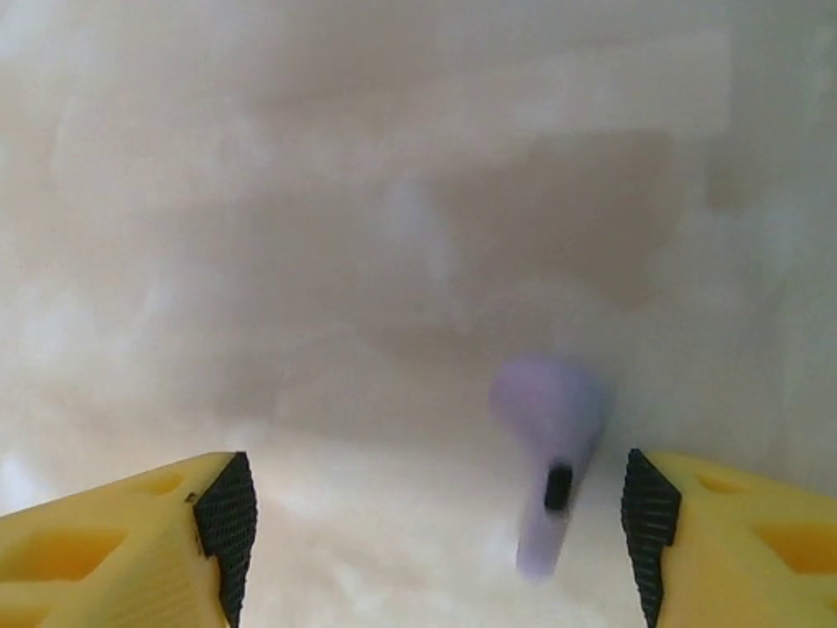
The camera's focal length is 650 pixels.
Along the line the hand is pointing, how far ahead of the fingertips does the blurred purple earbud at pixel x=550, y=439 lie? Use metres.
0.005 metres

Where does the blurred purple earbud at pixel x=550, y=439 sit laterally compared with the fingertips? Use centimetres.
right by 1.6 centimetres

